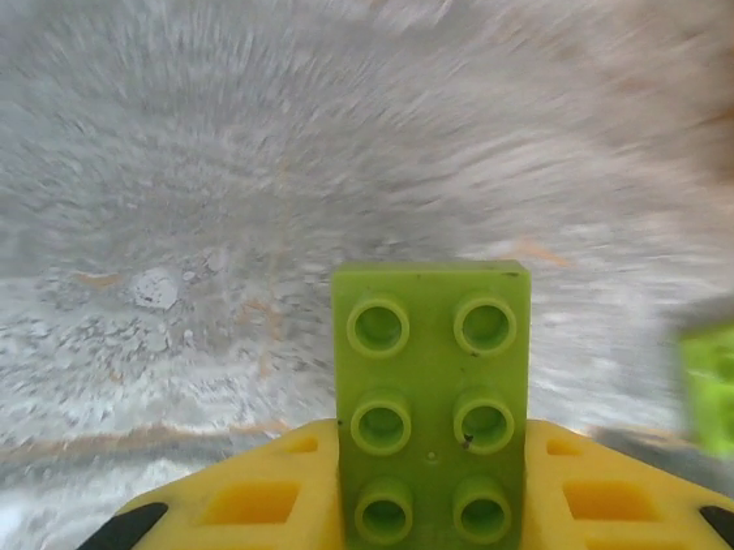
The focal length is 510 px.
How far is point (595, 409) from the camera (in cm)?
13.5
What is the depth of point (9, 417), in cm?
12.4
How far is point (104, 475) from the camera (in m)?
0.127
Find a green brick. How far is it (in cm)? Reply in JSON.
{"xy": [430, 336], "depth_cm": 8.3}
